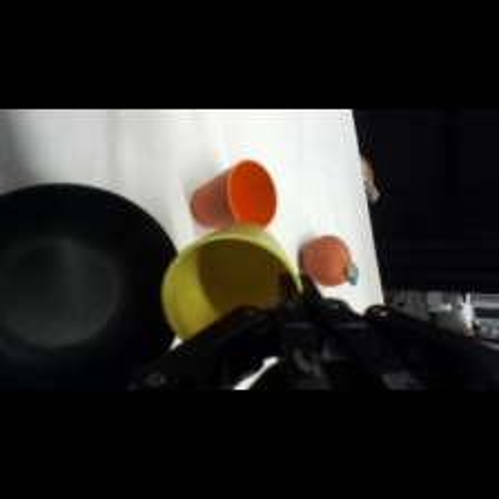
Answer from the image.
The real width of the small orange round toy is roughly 83 mm.
Looking at the orange cup at pixel (246, 190) and the yellow cup at pixel (232, 268), what sits nearer the lens is the yellow cup.
Relative to the camera, the small orange round toy sits at a depth of 454 mm.
